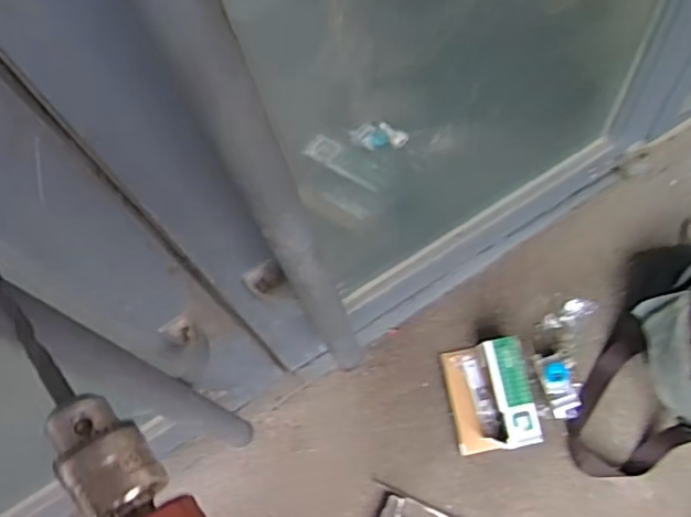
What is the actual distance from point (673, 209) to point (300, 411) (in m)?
0.609

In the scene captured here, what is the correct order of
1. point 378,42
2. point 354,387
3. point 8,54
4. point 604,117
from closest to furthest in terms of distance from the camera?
point 8,54 < point 604,117 < point 354,387 < point 378,42

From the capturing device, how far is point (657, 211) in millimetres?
970

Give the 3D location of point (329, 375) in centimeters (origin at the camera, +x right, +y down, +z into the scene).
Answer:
(-2.2, 17.2, 99.7)

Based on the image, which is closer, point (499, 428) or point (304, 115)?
point (499, 428)

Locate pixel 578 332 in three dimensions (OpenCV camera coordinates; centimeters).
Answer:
(33.3, 10.6, 95.5)

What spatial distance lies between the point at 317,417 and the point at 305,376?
6.3 centimetres

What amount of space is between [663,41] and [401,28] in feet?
1.863

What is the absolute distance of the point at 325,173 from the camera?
3.618 feet

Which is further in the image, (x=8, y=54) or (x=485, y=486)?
(x=485, y=486)

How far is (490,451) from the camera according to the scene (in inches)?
37.29

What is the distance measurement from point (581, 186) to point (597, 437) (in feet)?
1.197

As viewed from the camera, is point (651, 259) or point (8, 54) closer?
point (8, 54)

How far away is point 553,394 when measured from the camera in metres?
0.930

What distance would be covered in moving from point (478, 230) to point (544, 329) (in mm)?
175

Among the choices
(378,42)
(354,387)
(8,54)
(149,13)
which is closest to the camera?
(149,13)

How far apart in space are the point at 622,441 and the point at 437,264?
362 millimetres

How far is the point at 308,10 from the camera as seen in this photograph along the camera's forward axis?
1317 millimetres

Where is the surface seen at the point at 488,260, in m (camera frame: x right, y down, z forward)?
(0.217, 0.005, 1.031)

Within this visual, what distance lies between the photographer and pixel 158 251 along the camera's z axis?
589 millimetres

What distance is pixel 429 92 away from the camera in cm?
121.9

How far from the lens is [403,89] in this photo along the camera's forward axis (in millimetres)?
1250

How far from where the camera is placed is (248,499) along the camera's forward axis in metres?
0.969
